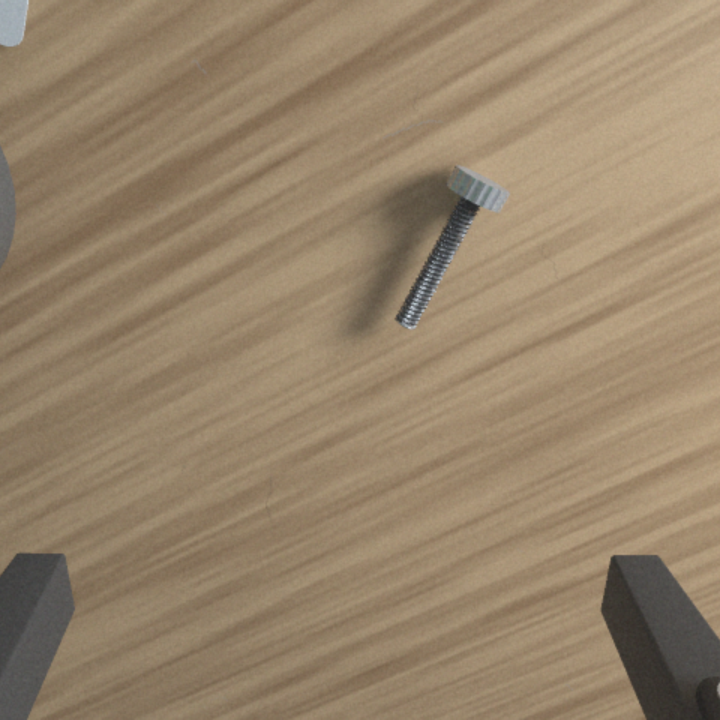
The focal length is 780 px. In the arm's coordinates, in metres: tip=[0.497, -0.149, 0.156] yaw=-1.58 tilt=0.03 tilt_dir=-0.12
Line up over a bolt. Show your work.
Bolt: at (450, 237)
Going straight down, the gripper lands at: (339, 332)
Offset right in the image ≈ 0.027 m
Offset up in the image ≈ 0.028 m
Image right, in the arm's axes = (cos(yaw), sin(yaw)) = (cos(-1.58), sin(-1.58)) = (-0.009, -1.000)
Image up, in the arm's axes = (-sin(yaw), cos(yaw)) = (1.000, -0.009)
Move = offset right × image right + offset up × image up = 0.027 × (-0.009, -1.000) + 0.028 × (1.000, -0.009) = (0.028, -0.027) m
New position = tip + move = (0.497, -0.149) + (0.028, -0.027) = (0.525, -0.176) m
Length of the move = √(0.028² + (-0.027)²) = 0.039 m
Lined up already (within 0.02 m)? 0.039 ≥ 0.02, so no
